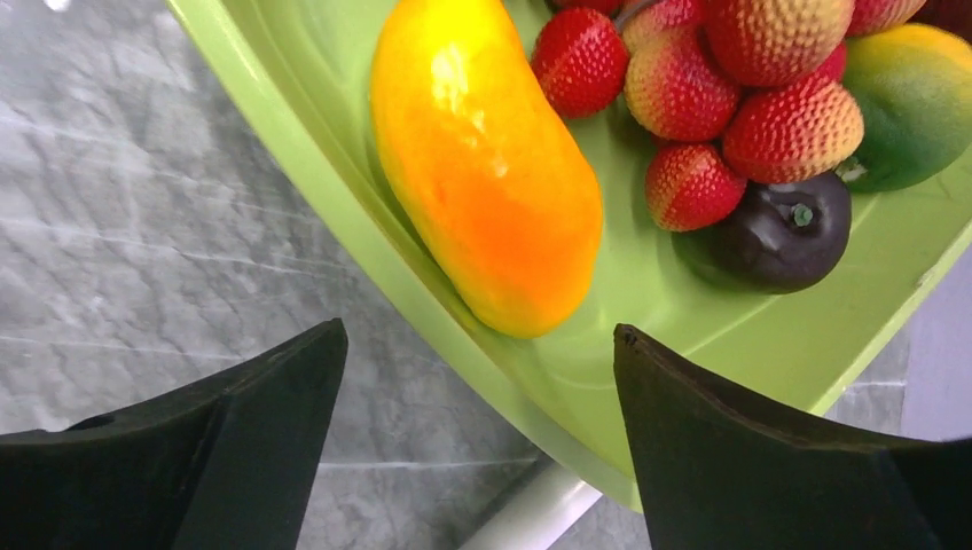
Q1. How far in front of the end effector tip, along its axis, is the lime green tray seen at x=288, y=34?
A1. around 7.2 cm

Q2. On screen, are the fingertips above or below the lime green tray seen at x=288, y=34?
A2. below

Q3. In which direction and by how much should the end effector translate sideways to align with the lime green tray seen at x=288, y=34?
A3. left: 5.9 cm

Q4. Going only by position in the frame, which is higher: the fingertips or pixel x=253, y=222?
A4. pixel x=253, y=222

